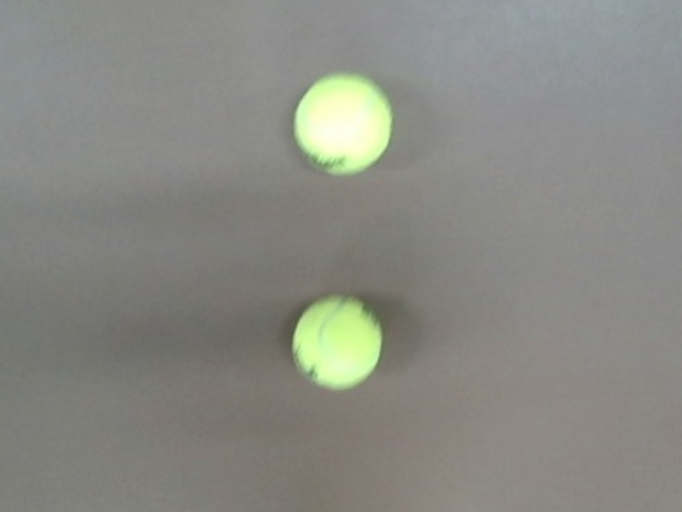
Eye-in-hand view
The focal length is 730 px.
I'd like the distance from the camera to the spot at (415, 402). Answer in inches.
About 24.0in from the camera.
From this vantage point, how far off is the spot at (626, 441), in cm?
The spot at (626, 441) sits about 59.6cm away.
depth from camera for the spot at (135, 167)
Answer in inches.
23.1in, roughly.
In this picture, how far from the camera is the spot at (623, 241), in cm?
Around 55.4cm.
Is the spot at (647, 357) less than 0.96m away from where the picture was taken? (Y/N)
Y
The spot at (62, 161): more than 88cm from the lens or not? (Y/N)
N
